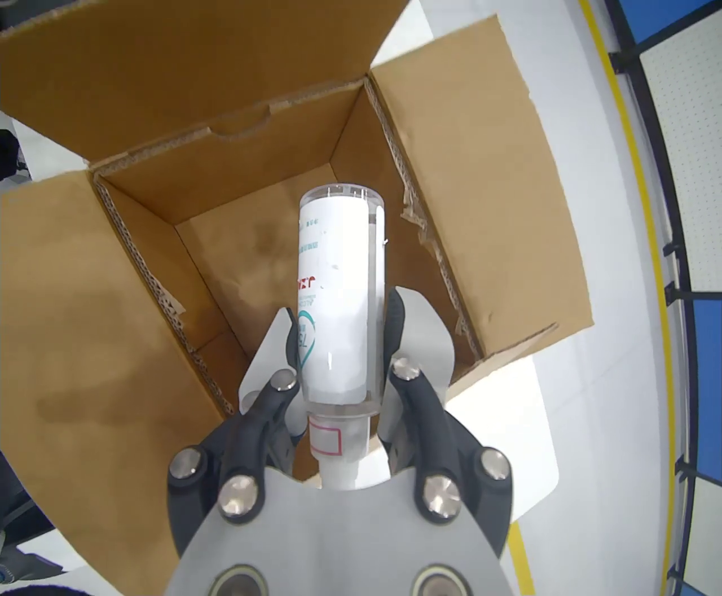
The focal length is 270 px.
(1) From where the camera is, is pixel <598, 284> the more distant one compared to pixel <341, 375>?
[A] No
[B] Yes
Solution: B
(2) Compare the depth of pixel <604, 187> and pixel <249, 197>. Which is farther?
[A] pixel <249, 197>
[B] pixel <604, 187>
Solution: B
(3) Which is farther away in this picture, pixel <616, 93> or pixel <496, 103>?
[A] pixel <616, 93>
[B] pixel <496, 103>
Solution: A
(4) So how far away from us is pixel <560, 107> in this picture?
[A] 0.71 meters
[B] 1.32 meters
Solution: B
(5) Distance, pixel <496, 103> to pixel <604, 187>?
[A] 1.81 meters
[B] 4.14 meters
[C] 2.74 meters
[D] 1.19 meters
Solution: A
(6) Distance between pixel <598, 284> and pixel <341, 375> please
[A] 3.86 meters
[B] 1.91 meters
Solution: B
